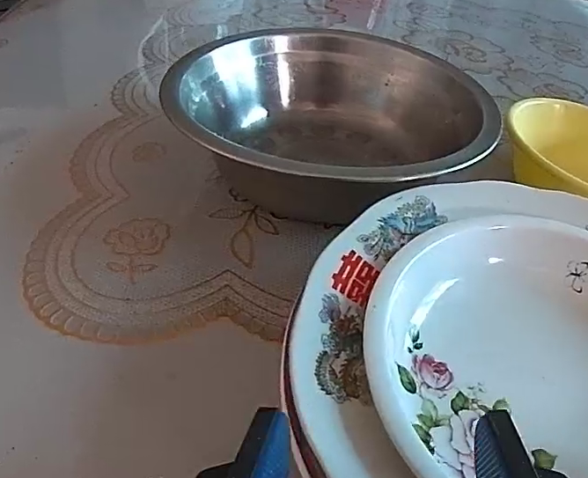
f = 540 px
What's the camera depth reading for the point at (283, 115)? Answer in a sentence.
The photo places the point at (283, 115) at a depth of 318 mm.
What's the camera depth reading for the point at (181, 162)? Answer in a sentence.
The photo places the point at (181, 162) at a depth of 303 mm.
What's the camera depth reading for the point at (383, 259)? Answer in a sentence.
The photo places the point at (383, 259) at a depth of 199 mm.
What's the camera depth reading for the point at (29, 149)? Answer in a sentence.
The photo places the point at (29, 149) at a depth of 311 mm.
What's the camera depth reading for the point at (165, 177)? Answer in a sentence.
The photo places the point at (165, 177) at a depth of 291 mm.
What's the camera depth reading for the point at (94, 259)? Answer in a sentence.
The photo places the point at (94, 259) at a depth of 241 mm.
What depth would a depth sensor at the camera report for the point at (360, 290)? Answer in a sentence.
From where the picture was taken, the point at (360, 290) is about 185 mm away.
How far are the point at (181, 162) and the point at (383, 259) from each other? Answer in a sentence.
The distance from the point at (181, 162) to the point at (383, 259) is 152 mm.
